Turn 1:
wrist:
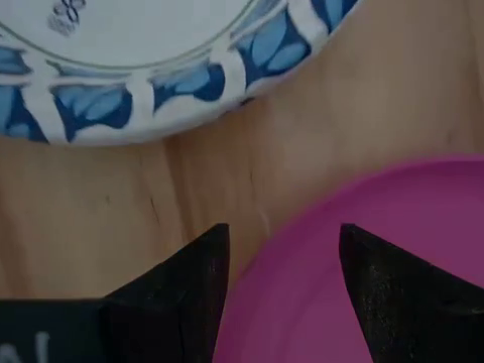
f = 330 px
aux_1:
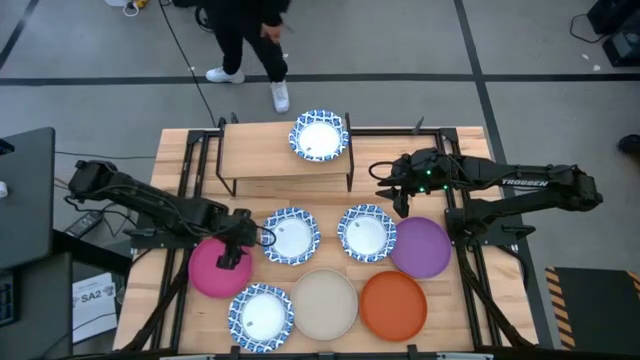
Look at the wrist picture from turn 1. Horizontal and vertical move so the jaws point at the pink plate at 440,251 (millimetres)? 69 right, then 22 down
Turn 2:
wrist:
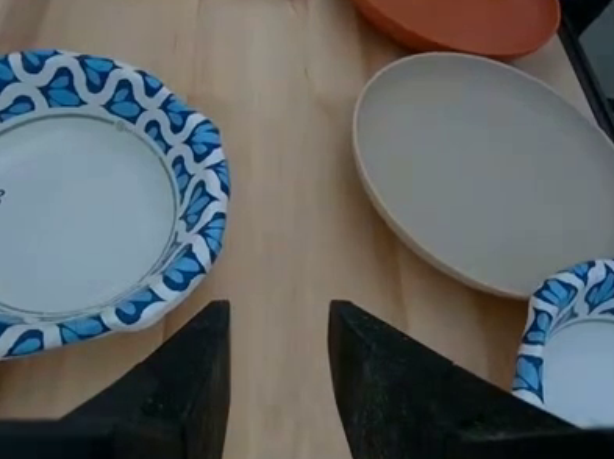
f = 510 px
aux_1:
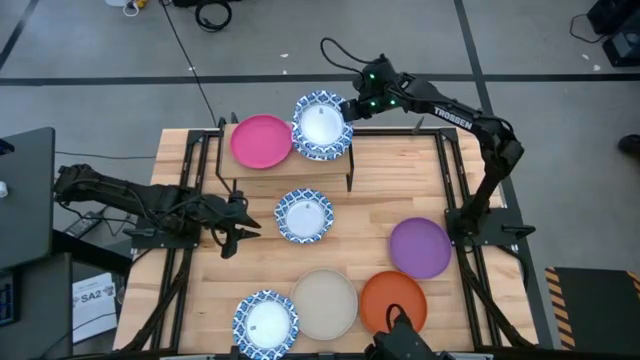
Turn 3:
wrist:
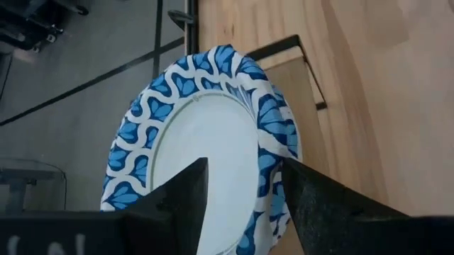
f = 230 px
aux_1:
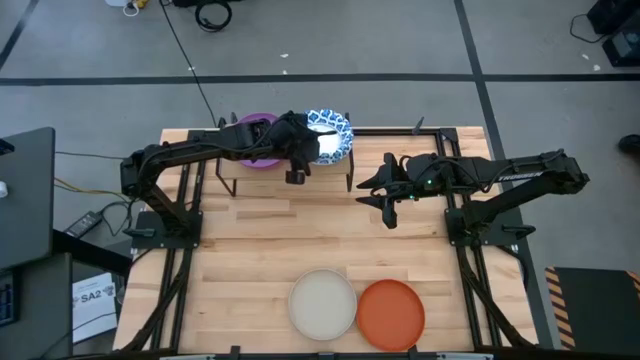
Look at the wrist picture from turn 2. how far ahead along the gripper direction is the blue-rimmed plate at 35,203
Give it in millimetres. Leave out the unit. 186
